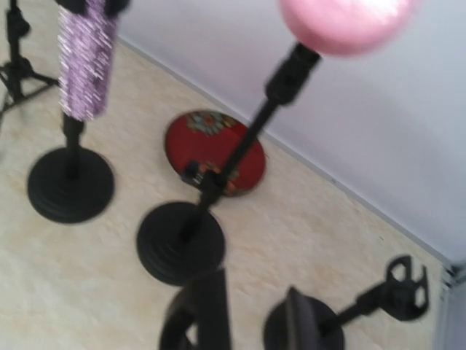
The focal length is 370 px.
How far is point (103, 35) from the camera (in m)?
0.23
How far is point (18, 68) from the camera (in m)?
0.42
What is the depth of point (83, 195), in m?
0.43
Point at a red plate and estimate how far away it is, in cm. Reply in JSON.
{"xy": [204, 136], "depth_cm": 56.8}
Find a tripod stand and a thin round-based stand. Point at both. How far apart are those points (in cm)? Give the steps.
Tripod stand: pixel (15, 71), depth ≈ 42.3 cm
Thin round-based stand: pixel (173, 259), depth ≈ 42.5 cm
Offset across the image ≈ 30.8 cm
Depth offset = 42.5 - 42.3 = 0.2 cm
Straight-line distance = sqrt(offset across the image^2 + depth offset^2) = sqrt(30.8^2 + 0.2^2) = 30.8 cm
